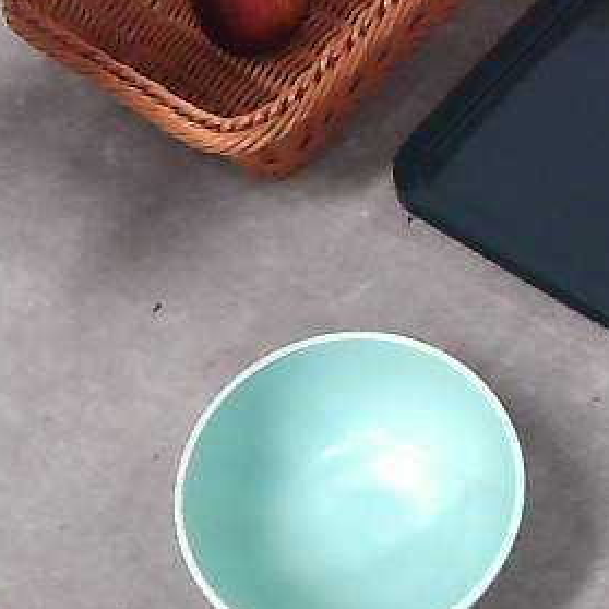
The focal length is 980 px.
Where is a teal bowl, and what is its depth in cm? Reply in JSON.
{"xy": [354, 472], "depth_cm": 39.0}
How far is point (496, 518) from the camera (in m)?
0.333
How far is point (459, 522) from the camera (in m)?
0.364
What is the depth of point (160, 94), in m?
0.426
